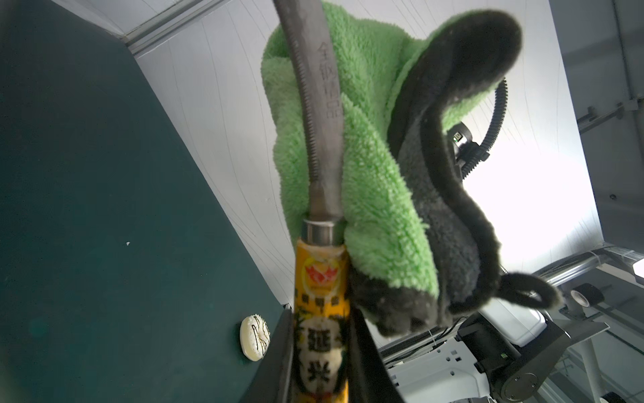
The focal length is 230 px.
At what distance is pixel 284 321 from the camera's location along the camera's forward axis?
0.07m

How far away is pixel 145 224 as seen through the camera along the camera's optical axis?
0.32 m

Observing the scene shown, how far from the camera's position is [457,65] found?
72 millimetres

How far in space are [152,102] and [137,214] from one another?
28.2cm

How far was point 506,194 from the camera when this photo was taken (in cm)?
62.2

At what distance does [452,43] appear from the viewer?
70 millimetres

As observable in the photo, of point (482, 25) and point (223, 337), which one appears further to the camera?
point (223, 337)

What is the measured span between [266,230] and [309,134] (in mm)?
559

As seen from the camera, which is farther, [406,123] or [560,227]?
[560,227]

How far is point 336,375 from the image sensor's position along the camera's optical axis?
6.4 cm

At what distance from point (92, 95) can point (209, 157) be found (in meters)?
0.24

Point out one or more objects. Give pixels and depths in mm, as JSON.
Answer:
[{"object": "light-green rag", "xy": [369, 167], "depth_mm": 68}]

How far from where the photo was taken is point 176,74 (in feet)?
1.69

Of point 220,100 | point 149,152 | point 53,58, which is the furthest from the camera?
point 220,100

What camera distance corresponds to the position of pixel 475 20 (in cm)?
6.7

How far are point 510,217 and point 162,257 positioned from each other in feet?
2.71

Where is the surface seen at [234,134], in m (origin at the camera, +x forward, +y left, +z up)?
(0.549, 0.206, 0.141)

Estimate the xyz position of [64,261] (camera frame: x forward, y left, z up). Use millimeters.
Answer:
(212, 240, -57)
